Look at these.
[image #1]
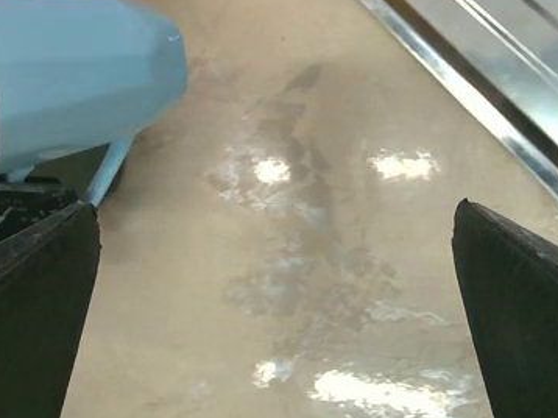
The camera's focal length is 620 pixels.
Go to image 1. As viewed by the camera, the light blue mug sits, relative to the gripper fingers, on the left.
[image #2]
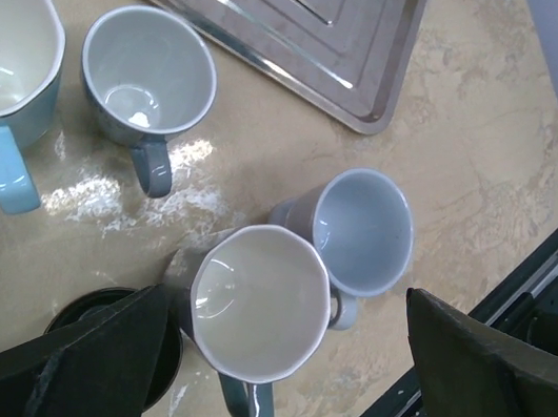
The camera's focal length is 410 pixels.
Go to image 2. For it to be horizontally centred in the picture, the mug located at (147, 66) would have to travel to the right.
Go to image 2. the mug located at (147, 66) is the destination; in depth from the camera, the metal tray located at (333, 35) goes closer
